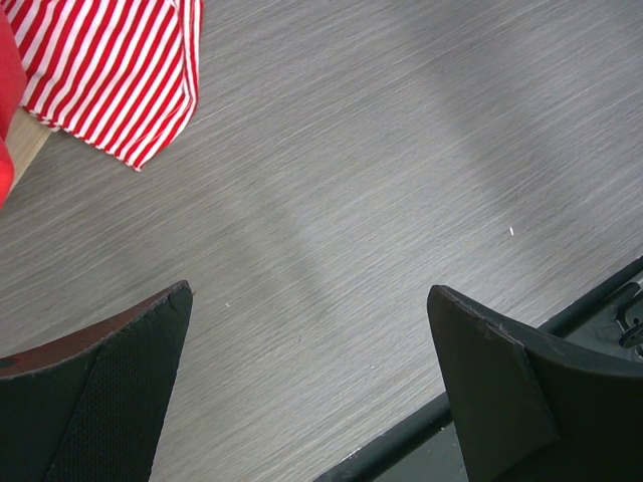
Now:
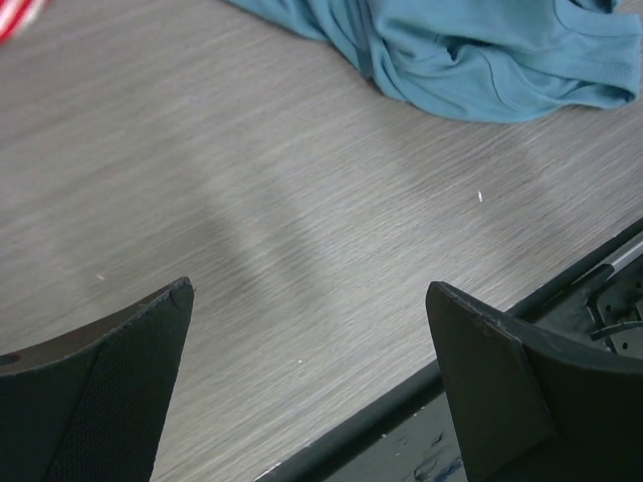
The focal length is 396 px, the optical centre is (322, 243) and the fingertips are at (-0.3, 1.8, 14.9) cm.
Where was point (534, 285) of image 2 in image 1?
[565, 303]
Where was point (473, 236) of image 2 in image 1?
[508, 263]
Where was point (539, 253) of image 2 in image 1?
[567, 275]
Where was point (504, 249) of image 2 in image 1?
[536, 273]
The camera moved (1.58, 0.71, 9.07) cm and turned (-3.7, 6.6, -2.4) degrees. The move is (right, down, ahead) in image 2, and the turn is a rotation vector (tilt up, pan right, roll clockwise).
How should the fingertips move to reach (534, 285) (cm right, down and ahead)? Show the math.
Same point in image 1: (565, 303)
Lens distortion: small
Without the rotation = (565, 303) rotated by (3.7, -6.6, 2.4) degrees = (503, 283)
Disparity in x = 503 - 534 = -31 px
Pixels from centre = 503 - 322 = 181 px
Depth = (focal length * move right - pixels from centre * move ahead) / disparity = (396 * 1.58 - 181 * 9.07) / (-31) = (625.68 - 1641.67) / (-31) = -1015.99 / (-31) = 32.8 cm
Right of the camera: about 17.8 cm
Down from the camera: about 3.5 cm
Offset = (right, down, depth) - fingertips = (17.8, 3.5, 32.8) - (-0.3, 1.8, 14.9) = (18.1, 1.7, 17.9) cm
If I closed now, would that point be between the fingertips? no
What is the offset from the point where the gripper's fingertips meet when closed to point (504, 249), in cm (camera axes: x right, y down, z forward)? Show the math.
Same point in image 1: (536, 273)
Lens distortion: small
Without the rotation = (536, 273) rotated by (3.7, -6.6, 2.4) degrees = (479, 254)
Disparity in x = 479 - 504 = -25 px
Pixels from centre = 479 - 322 = 157 px
Depth = (focal length * move right - pixels from centre * move ahead) / disparity = (396 * 1.58 - 157 * 9.07) / (-25) = (625.68 - 1423.99) / (-25) = -798.31 / (-25) = 31.9 cm
Right of the camera: about 14.8 cm
Down from the camera: about 0.5 cm
Offset = (right, down, depth) - fingertips = (14.8, 0.5, 31.9) - (-0.3, 1.8, 14.9) = (15.1, -1.3, 17.0) cm
If I closed now, would that point be between the fingertips? no
